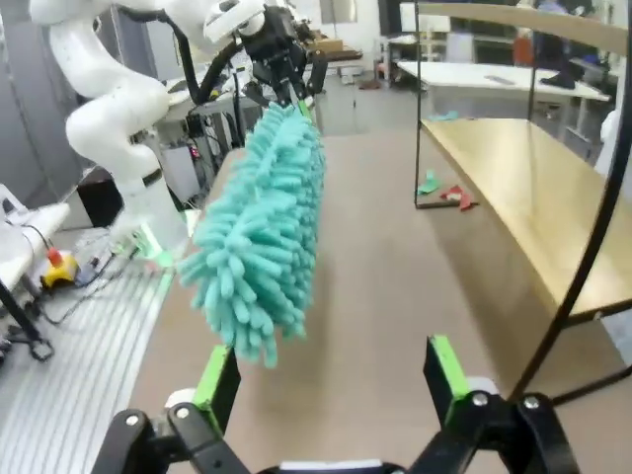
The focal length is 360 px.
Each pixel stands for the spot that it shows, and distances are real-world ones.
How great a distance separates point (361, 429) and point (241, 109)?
2045mm

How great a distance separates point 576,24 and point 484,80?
1623mm

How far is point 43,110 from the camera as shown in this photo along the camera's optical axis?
298.7 cm

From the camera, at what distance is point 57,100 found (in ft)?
10.492

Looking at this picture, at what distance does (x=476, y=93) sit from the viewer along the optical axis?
1.410 m

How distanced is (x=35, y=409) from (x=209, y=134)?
6.556 ft

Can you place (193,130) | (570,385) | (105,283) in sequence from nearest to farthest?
(570,385) < (105,283) < (193,130)

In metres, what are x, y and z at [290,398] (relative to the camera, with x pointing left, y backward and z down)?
(0.027, -0.346, 0.157)

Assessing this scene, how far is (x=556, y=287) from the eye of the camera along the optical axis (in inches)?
8.38

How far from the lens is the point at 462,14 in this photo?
0.275 meters

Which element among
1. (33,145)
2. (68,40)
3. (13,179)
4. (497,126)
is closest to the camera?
(497,126)

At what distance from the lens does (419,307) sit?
16.76 inches

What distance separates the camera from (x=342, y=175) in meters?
0.726

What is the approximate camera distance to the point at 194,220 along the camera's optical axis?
2.976 ft

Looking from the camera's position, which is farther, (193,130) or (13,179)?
(13,179)

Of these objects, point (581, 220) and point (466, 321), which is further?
point (466, 321)

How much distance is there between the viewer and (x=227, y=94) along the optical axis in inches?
77.69

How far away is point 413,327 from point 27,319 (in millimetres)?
609

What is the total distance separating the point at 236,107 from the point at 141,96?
140.0cm

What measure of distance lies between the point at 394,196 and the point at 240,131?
1682 mm

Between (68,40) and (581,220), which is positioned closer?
(581,220)

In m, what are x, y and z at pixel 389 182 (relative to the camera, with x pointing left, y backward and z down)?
(-0.144, -0.686, -0.129)

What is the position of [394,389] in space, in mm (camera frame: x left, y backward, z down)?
(-80, -341, 147)
